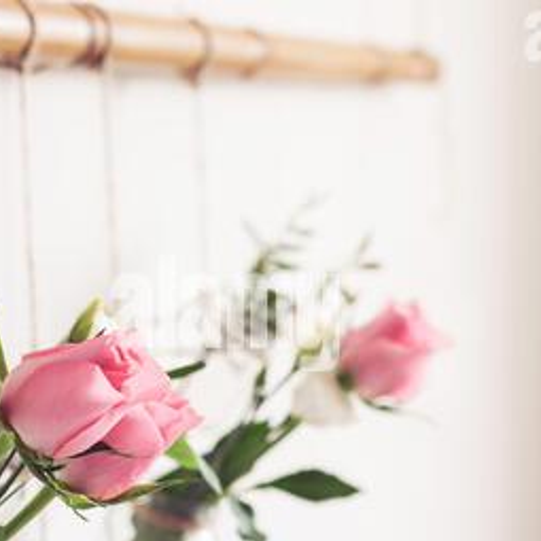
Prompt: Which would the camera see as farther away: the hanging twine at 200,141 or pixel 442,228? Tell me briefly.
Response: My answer is pixel 442,228.

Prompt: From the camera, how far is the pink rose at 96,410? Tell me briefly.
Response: Close to 70.5 cm.

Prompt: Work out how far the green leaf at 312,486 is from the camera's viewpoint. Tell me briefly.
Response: The camera is 86.6 cm from the green leaf at 312,486.

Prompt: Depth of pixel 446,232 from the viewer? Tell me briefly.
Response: Pixel 446,232 sits about 111.9 cm away.

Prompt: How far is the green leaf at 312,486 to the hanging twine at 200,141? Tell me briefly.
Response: Approximately 17.2 cm.

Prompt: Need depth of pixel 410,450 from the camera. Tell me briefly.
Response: About 110.8 cm from the camera.

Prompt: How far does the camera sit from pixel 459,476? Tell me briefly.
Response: Pixel 459,476 sits about 114.2 cm away.

